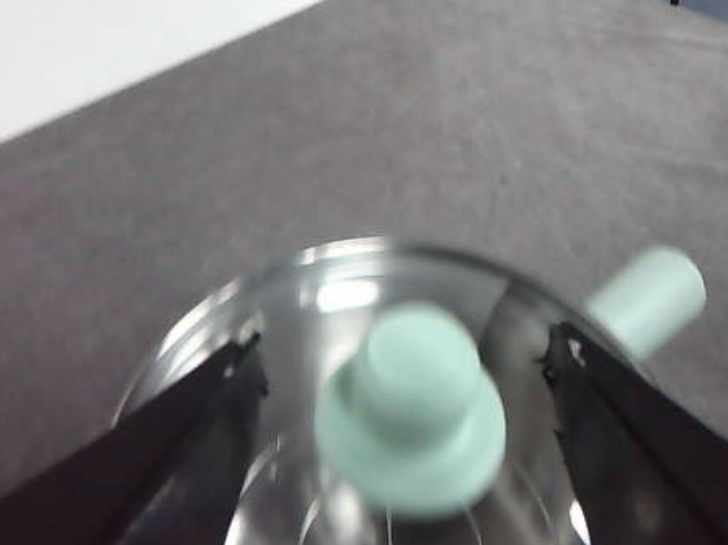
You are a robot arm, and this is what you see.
If a background remover erased everything farther away than the nearer of the lid seen at (307, 320) and the knob seen at (413, 407), would the lid seen at (307, 320) survive?
Answer:
no
A rope from the camera is just long enough to reach the lid seen at (307, 320). Would it reach the knob seen at (413, 407) too?
Answer:
yes
